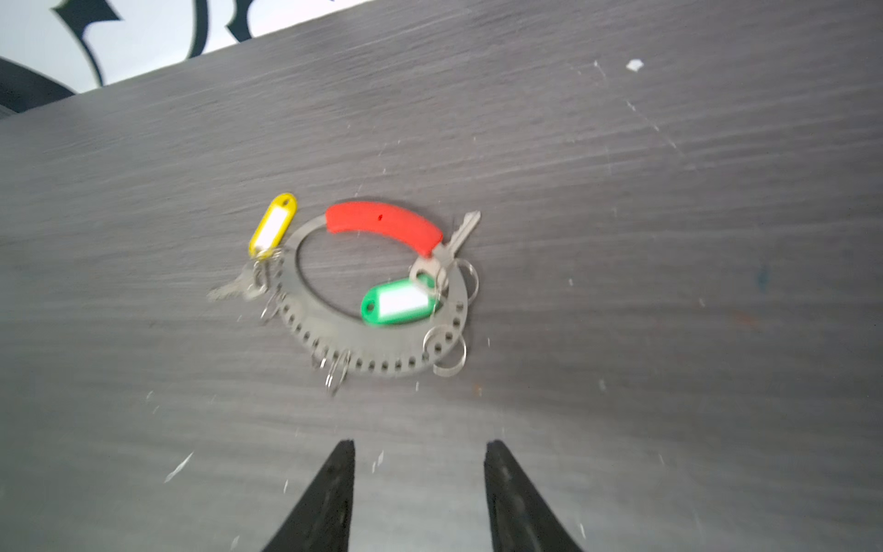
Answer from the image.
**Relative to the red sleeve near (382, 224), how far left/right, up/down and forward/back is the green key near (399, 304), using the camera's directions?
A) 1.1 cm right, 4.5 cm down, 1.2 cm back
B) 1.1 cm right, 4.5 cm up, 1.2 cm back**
A)

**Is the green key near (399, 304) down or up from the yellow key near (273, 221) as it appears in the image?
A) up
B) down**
B)

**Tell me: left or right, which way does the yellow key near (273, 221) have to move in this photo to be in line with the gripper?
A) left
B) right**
B)

